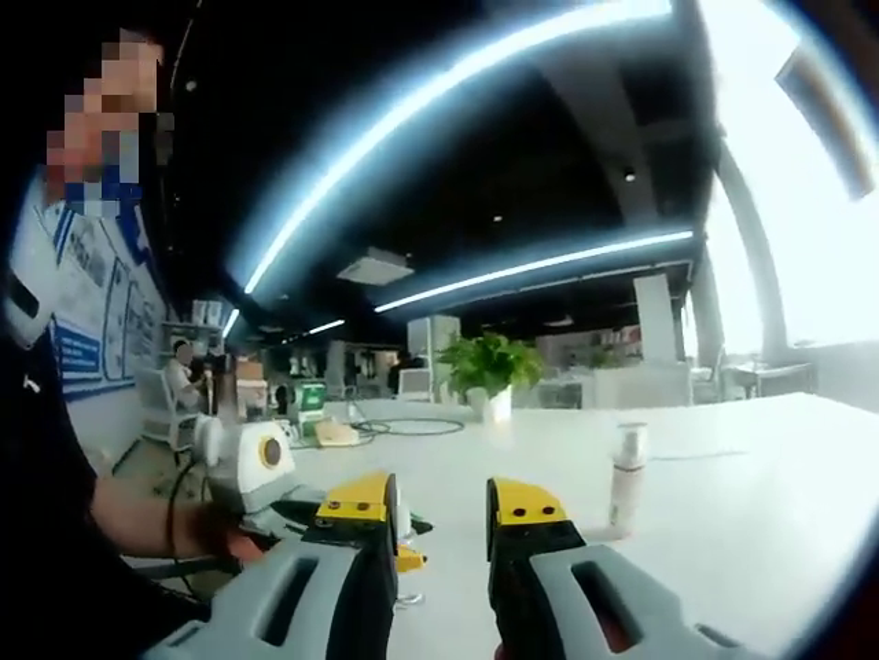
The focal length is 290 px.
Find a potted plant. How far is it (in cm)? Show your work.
Pixel: (489, 363)
Endpoints: (466, 394), (519, 341)
Apparent size = √((519 - 466)² + (394 - 341)²) = 75 px
Physical size ≈ 25.6 cm
Distance = focal length · physical size / apparent size = 290 · 25.6 / 75 = 99.0 cm
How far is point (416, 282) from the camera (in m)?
4.625
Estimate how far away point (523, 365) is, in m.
0.948
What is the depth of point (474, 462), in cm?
54.9
